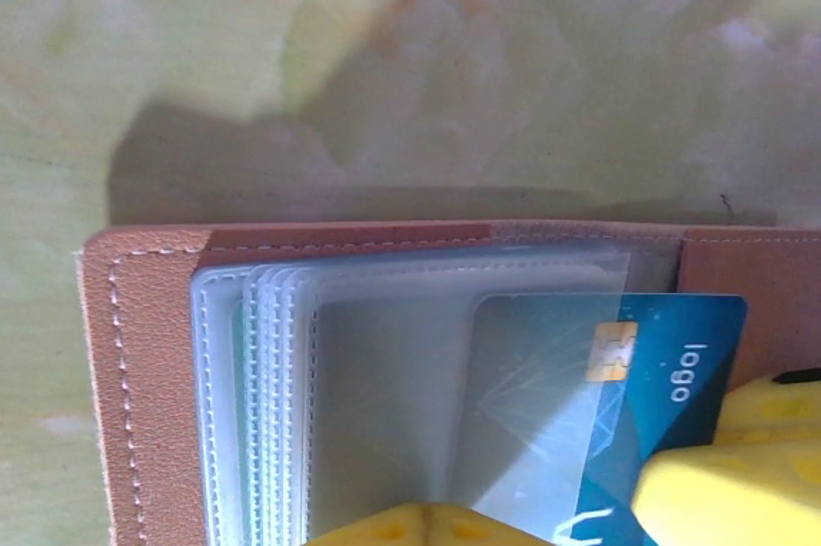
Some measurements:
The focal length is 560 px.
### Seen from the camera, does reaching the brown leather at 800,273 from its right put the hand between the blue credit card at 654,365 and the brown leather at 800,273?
no

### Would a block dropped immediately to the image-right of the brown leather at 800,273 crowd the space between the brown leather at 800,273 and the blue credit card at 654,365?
no

